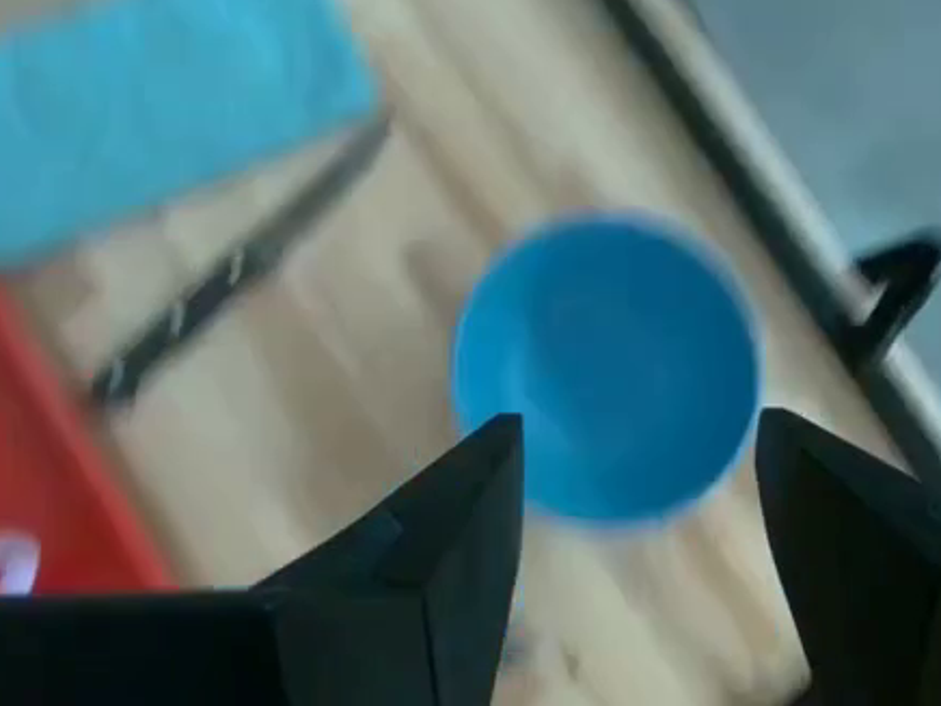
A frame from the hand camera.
Input: What's the forward offset of the blue bowl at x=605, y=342 from the fingertips along the tool axis? [centimeters]
Output: about 26.8 centimeters
Input: What's the forward offset of the knife from the fingertips along the tool axis? [centimeters]
Output: about 26.2 centimeters
Input: What's the forward offset of the teal cloth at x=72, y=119 from the fingertips along the tool axis? [centimeters]
Output: about 28.5 centimeters
Input: sideways move needed to align with the knife? [centimeters]
Output: left 18.2 centimeters
Input: distance left right from fingers to the teal cloth? [centimeters]
Output: left 27.6 centimeters
